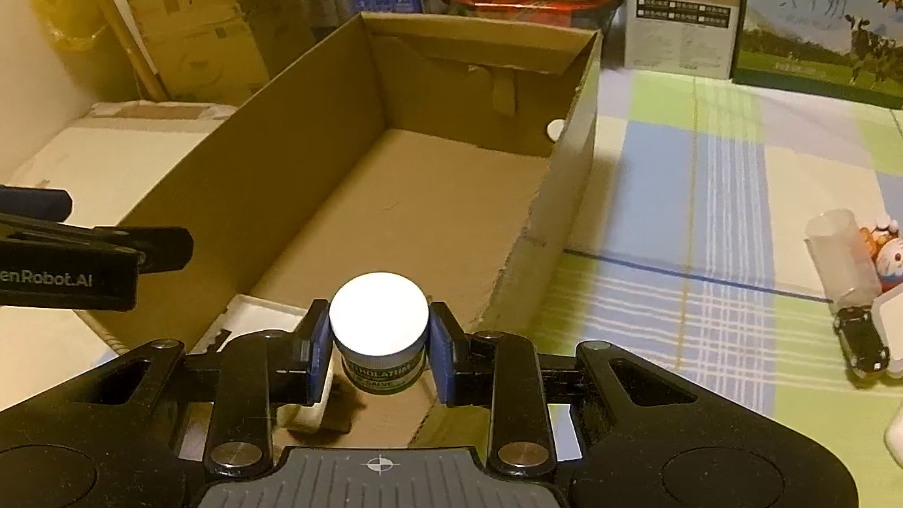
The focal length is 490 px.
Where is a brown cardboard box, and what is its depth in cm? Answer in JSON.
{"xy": [222, 28], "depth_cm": 110.5}
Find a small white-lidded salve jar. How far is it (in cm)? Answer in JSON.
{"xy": [378, 314], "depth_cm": 13.0}
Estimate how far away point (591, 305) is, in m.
0.31
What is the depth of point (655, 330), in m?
0.28
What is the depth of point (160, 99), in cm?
134.1
